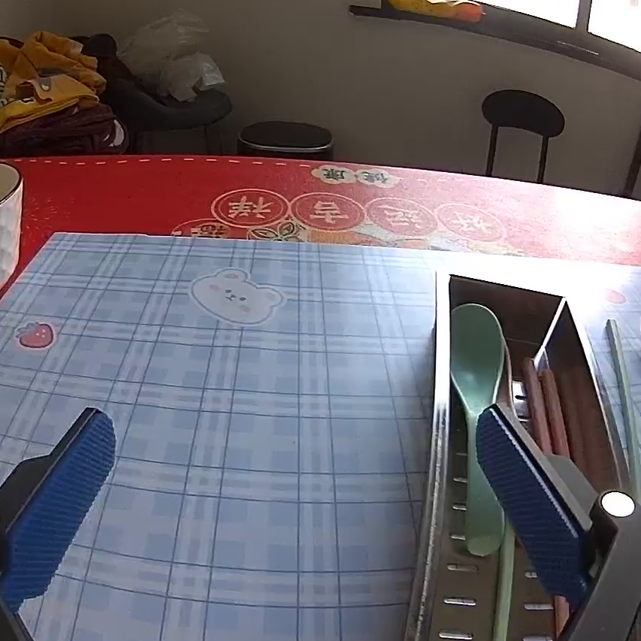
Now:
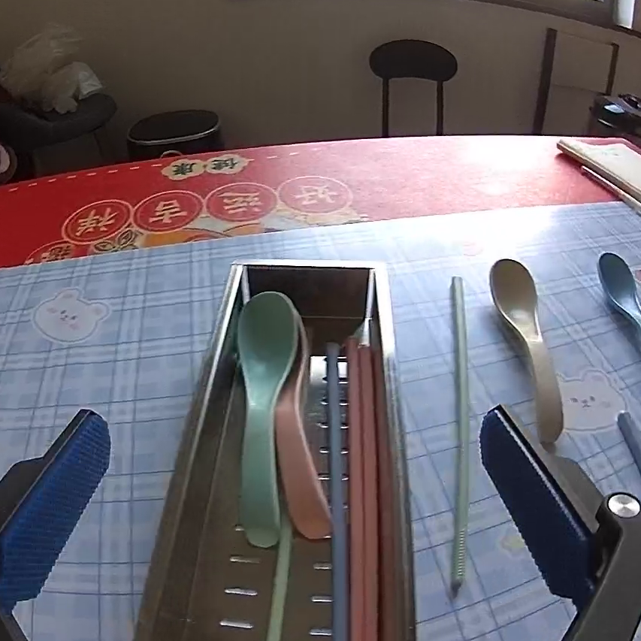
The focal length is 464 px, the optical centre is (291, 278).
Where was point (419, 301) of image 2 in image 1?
hidden
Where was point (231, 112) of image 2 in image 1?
[343, 133]
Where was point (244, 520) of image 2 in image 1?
[469, 528]
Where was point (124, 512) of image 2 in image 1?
[327, 515]
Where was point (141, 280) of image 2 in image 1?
[314, 274]
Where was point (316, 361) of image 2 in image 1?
[510, 378]
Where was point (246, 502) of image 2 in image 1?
[475, 507]
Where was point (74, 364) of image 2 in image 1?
[249, 348]
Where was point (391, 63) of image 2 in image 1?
[502, 111]
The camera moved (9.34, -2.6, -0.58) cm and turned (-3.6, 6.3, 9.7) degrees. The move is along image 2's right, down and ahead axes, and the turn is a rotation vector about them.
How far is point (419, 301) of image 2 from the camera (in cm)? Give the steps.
Match in image 1: hidden, so can't triangulate
Depth ≈ 32.1 cm
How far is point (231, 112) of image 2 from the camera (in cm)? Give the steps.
Match in image 1: (343, 133)
Lens distortion: too large to triangulate
Depth ≈ 119.7 cm
